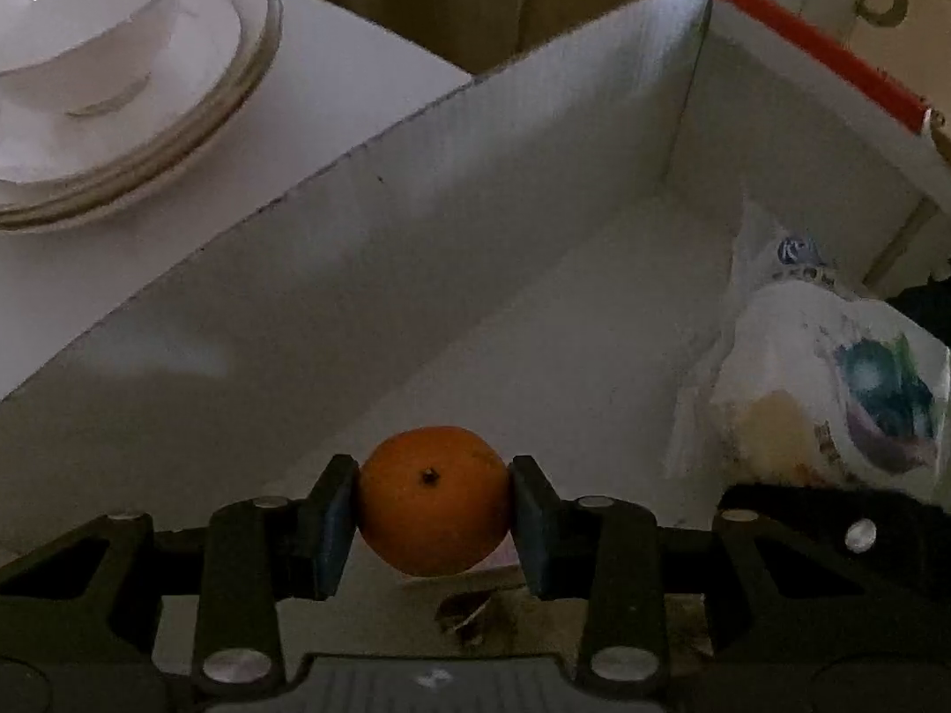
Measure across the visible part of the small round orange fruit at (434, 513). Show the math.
True size ≈ 3.4 cm
Endpoints: (434, 427), (434, 575)
Size in pixels = 575 - 427 = 148 px
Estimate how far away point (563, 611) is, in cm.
17.0
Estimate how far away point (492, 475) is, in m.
0.143
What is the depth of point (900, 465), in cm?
11.5
